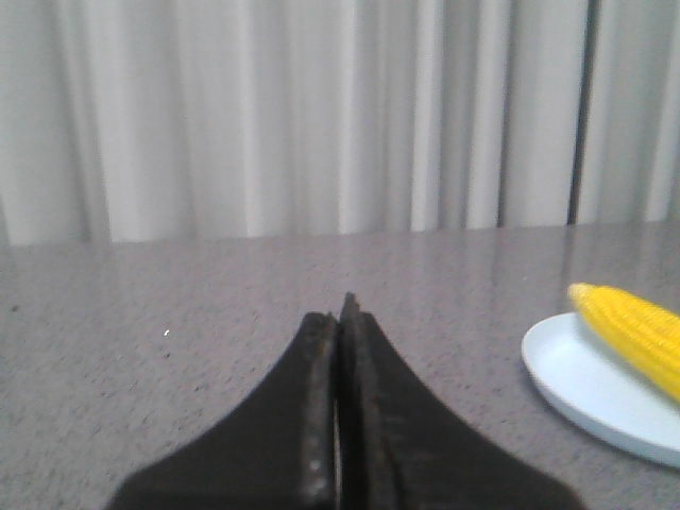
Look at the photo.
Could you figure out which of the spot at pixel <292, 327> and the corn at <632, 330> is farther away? the spot at pixel <292, 327>
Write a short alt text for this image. A robot gripper points over a speckled grey surface with a plate holding a yellow object at the right.
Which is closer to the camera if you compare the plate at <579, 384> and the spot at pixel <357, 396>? the spot at pixel <357, 396>
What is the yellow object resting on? The yellow object is resting on a white plate.
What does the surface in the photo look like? It is a grey surface with small light speckles.
